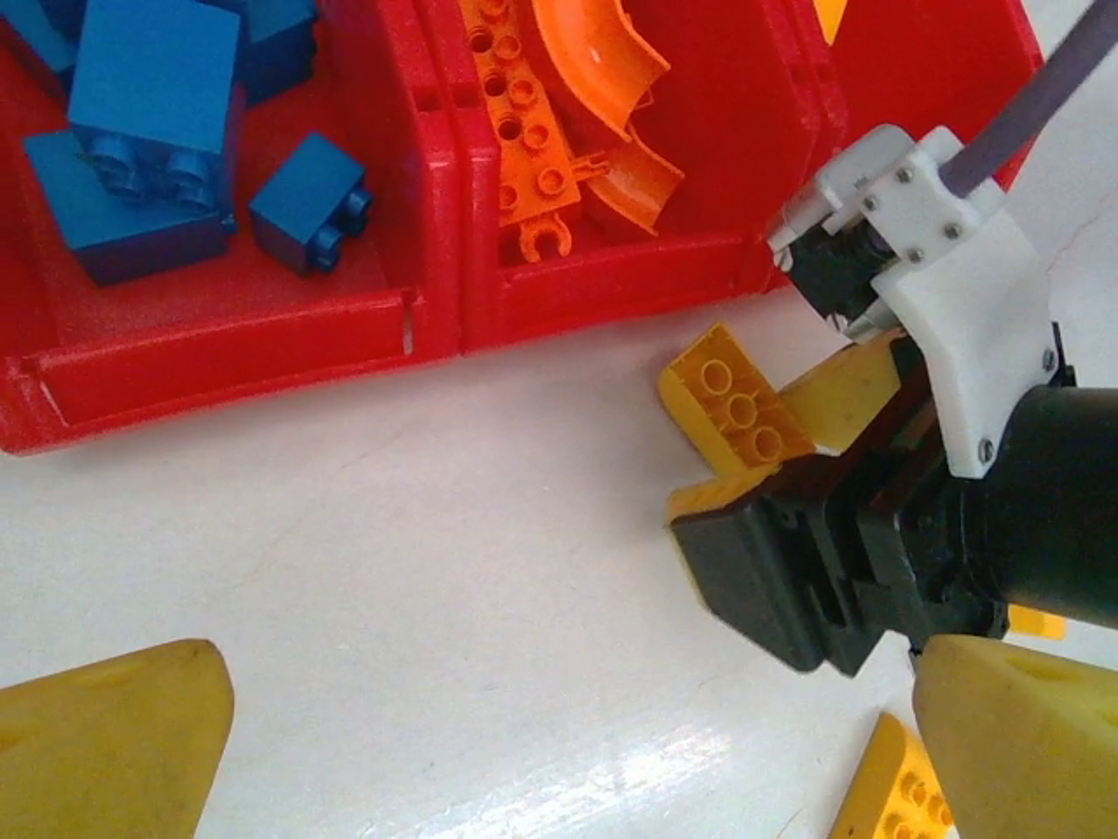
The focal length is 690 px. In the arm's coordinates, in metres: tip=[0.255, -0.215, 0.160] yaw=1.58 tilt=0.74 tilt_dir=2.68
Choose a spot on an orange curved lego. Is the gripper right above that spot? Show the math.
Orange curved lego: at (638, 184)
Where the gripper would land: (403, 607)
Error right in the image ≈ 0.078 m
Error up in the image ≈ 0.153 m
Image right, in the arm's axes = (cos(yaw), sin(yaw)) = (cos(1.58), sin(1.58)) = (-0.009, 1.000)
Image up, in the arm's axes = (-sin(yaw), cos(yaw)) = (-1.000, -0.009)
Move = error right × image right + error up × image up = 0.078 × (-0.009, 1.000) + 0.153 × (-1.000, -0.009) = (-0.154, 0.077) m
Goal = tip + move = (0.255, -0.215) + (-0.154, 0.077) = (0.101, -0.138) m
Distance to move = √((-0.154)² + 0.077²) = 0.172 m
Lined up (within 0.02 m)? 0.172 ≥ 0.02, so no
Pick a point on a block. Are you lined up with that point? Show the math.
Block: at (317, 201)
Where the gripper would land: (403, 607)
Error right in the image ≈ -0.035 m
Error up in the image ≈ 0.117 m
Image right, in the arm's axes = (cos(yaw), sin(yaw)) = (cos(1.58), sin(1.58)) = (-0.009, 1.000)
Image up, in the arm's axes = (-sin(yaw), cos(yaw)) = (-1.000, -0.009)
Move = error right × image right + error up × image up = -0.035 × (-0.009, 1.000) + 0.117 × (-1.000, -0.009) = (-0.117, -0.036) m
Goal = tip + move = (0.255, -0.215) + (-0.117, -0.036) = (0.138, -0.251) m
Distance to move = √((-0.117)² + (-0.036)²) = 0.122 m
Lined up (within 0.02 m)? 0.122 ≥ 0.02, so no
